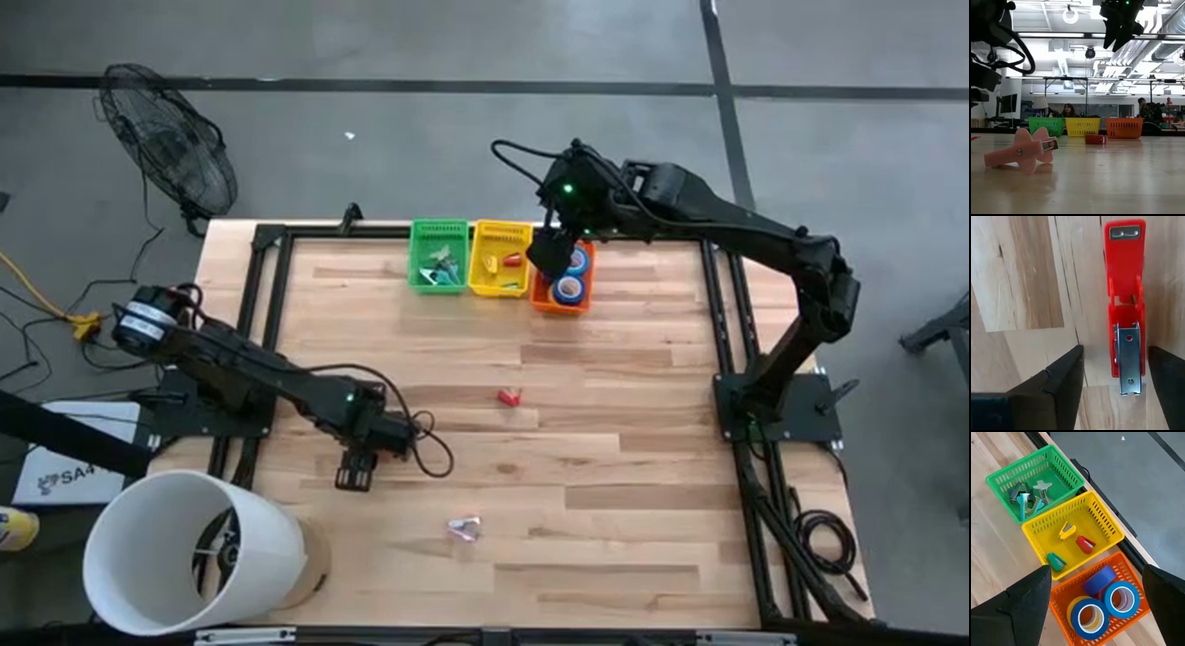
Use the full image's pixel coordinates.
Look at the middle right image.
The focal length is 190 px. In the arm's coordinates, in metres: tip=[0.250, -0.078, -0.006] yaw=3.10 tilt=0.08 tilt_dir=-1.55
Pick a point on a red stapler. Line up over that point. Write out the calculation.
Red stapler: pixel (1125, 305)
Where the gripper would land: (1117, 358)
Offset right in the picture ≈ 0.003 m
Offset up in the picture ≈ 0.032 m
Picture right, in the arm's axes = (cos(yaw), sin(yaw)) = (cos(3.10), sin(3.10)) = (-0.999, 0.042)
Picture up, in the arm's axes = (-sin(yaw), cos(yaw)) = (-0.042, -0.999)
Move = offset right · picture right + offset up · picture up = 0.003 · (-0.999, 0.042) + 0.032 · (-0.042, -0.999) = (-0.004, -0.032) m
Goal = tip + move = (0.250, -0.078) + (-0.004, -0.032) = (0.246, -0.110) m
Length of the move = √((-0.004)² + (-0.032)²) = 0.032 m
Lined up to begin with (within 0.02 m)? 0.032 ≥ 0.02, so no
